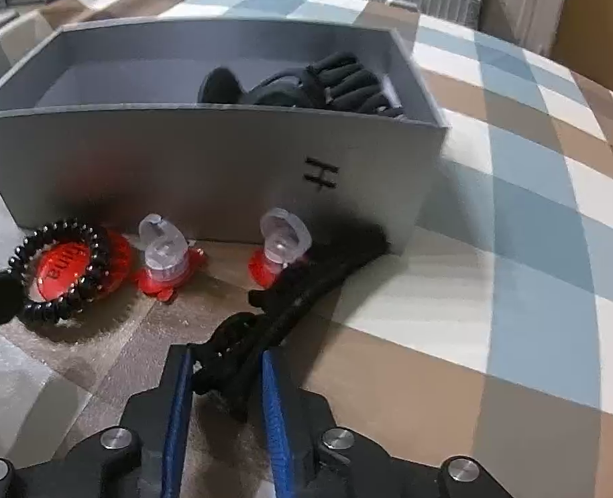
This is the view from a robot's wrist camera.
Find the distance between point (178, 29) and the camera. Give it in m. approx. 0.191 m
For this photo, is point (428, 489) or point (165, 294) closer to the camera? point (428, 489)
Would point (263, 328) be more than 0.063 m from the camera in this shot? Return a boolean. true
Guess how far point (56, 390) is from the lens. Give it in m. approx. 0.119 m
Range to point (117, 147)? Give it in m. approx. 0.133 m
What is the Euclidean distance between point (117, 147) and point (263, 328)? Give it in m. approx. 0.082 m
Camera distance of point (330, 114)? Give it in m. approx. 0.124 m
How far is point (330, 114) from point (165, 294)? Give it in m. approx. 0.088 m
